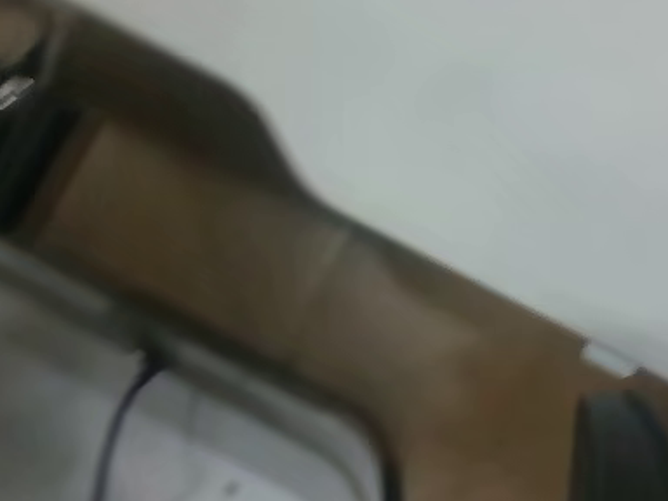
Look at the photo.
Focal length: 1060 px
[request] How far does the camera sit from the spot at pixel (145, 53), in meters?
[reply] About 0.419 m.
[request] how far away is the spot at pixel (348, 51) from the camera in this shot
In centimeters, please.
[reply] About 41.0 cm.
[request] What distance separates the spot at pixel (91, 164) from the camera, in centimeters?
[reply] About 135.4 cm.
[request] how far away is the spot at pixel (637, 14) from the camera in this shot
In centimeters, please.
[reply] About 40.0 cm.
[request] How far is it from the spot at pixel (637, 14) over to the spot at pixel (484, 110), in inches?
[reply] About 2.7 in.
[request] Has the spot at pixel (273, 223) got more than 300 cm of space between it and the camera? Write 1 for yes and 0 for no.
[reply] 0
